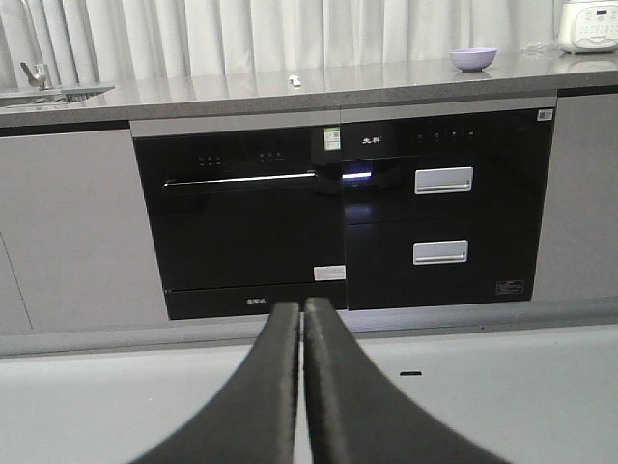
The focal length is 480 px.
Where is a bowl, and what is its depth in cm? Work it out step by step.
Position in the image: (470, 60)
Edge pixels: (451, 59), (492, 59)
Apparent size = 492 - 451 = 41 px
True size ~ 11.3 cm
Distance = focal length * true size / apparent size = 480 * 11.3 / 41 = 132.3 cm
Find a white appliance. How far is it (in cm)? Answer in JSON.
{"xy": [589, 23], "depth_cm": 155.3}
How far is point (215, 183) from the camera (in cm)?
136.6
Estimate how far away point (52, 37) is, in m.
1.836
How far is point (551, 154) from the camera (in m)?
1.352
